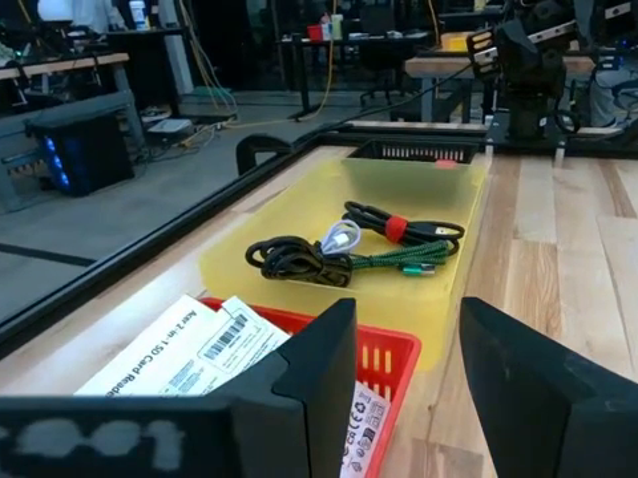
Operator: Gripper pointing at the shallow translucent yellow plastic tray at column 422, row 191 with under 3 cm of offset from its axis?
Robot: No.
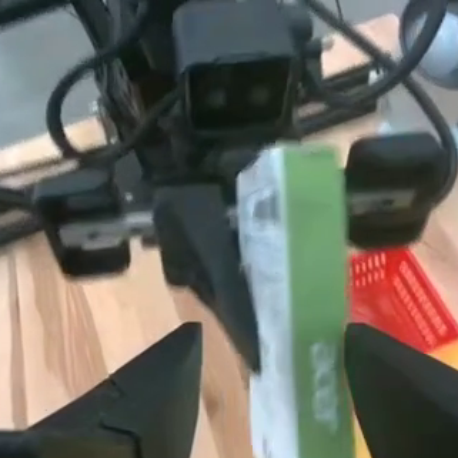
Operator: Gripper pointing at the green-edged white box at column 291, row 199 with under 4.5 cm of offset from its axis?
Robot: Yes.
